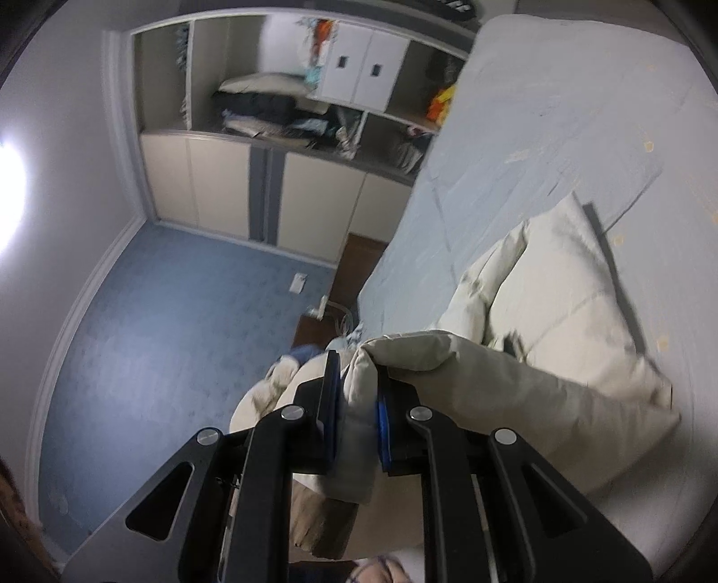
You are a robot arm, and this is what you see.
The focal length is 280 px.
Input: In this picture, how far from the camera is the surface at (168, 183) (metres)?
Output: 1.733m
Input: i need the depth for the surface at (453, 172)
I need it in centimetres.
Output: 68.6cm
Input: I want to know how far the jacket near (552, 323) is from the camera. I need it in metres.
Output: 0.205m
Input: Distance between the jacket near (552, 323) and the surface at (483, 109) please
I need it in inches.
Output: 23.6in
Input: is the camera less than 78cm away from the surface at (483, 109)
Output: yes
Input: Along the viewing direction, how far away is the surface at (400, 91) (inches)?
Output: 59.2in
